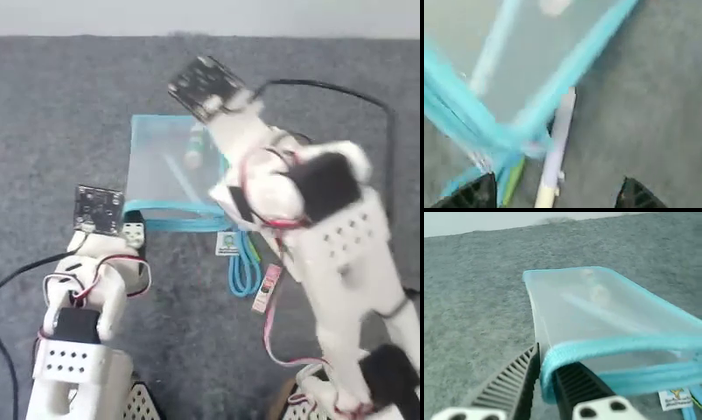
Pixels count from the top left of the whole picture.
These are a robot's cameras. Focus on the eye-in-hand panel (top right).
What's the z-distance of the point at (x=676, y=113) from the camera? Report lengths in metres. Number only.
0.334
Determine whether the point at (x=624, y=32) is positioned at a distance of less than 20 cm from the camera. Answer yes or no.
No
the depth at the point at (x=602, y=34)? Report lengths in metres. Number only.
0.310
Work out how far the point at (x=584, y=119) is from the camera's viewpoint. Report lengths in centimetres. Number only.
31.7
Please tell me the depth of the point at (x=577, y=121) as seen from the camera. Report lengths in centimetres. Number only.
31.5
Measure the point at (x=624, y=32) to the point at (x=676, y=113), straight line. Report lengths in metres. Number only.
0.076
